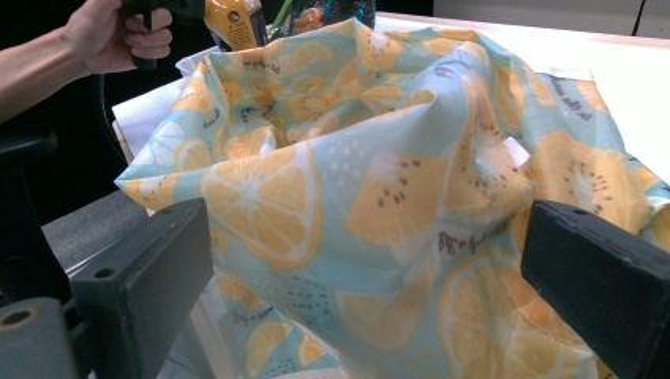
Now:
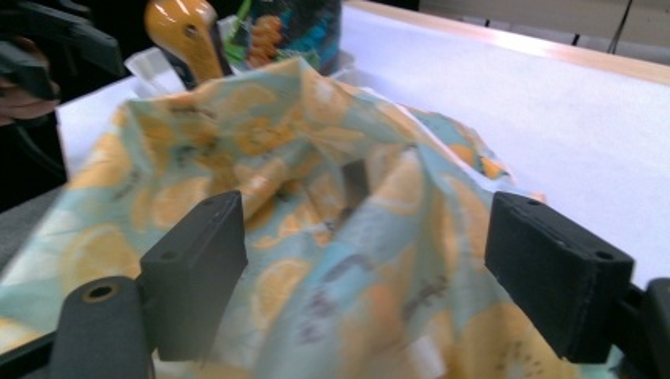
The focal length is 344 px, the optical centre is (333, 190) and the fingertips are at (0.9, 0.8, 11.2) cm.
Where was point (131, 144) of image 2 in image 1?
[212, 89]
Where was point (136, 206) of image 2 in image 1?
[216, 139]
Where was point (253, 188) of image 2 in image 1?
[311, 136]
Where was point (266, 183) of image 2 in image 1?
[321, 132]
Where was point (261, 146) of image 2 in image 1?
[310, 112]
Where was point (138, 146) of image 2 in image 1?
[216, 92]
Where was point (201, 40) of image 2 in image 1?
[243, 26]
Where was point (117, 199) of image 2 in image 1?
[206, 125]
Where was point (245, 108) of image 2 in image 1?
[305, 64]
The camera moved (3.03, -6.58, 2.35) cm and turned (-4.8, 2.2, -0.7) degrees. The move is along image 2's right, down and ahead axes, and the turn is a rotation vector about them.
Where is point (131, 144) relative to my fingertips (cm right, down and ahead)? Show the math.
Same point in image 1: (212, 89)
Lens distortion: small
Corrected for the turn = (212, 89) rotated by (4.8, -2.2, 0.7) degrees = (195, 53)
Shift in y = 53 − 144 = -91 px
Pixels from centre = 53 − 190 = -137 px
Depth = (focal length × move down − pixels from centre × move ahead) ÷ shift = (344 × (-6.58) − (-137) × 2.35) ÷ (-91) = (-2263.52 − (-321.95)) ÷ (-91) = -1941.57 ÷ (-91) = 21.3 cm
Right of the camera = (x − centre x) × depth ÷ focal length = (131 − 333) × 21.3 ÷ 344 = -12.5 cm
Down from the camera = (y − centre y) × depth ÷ focal length = (144 − 190) × 21.3 ÷ 344 = -2.8 cm
From the fingertips = (right, down, depth) − fingertips = (-12.5, -2.8, 21.3) − (0.9, 0.8, 11.2) = (-13.4, -3.6, 10.1) cm
Is that point where the fingertips would close? no
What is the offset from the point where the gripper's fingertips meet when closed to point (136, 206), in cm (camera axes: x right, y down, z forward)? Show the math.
Same point in image 1: (216, 139)
Lens distortion: small
Corrected for the turn = (216, 139) rotated by (4.8, -2.2, 0.7) degrees = (200, 107)
Shift in y = 107 − 206 = -99 px
Pixels from centre = 107 − 190 = -83 px
Depth = (focal length × move down − pixels from centre × move ahead) ÷ shift = (344 × (-6.58) − (-83) × 2.35) ÷ (-99) = (-2263.52 − (-195.05)) ÷ (-99) = -2068.47 ÷ (-99) = 20.9 cm
Right of the camera = (x − centre x) × depth ÷ focal length = (136 − 333) × 20.9 ÷ 344 = -12.0 cm
Down from the camera = (y − centre y) × depth ÷ focal length = (206 − 190) × 20.9 ÷ 344 = 1.0 cm
From the fingertips = (right, down, depth) − fingertips = (-12.0, 1.0, 20.9) − (0.9, 0.8, 11.2) = (-12.9, 0.2, 9.7) cm
Is that point where the fingertips would close? no
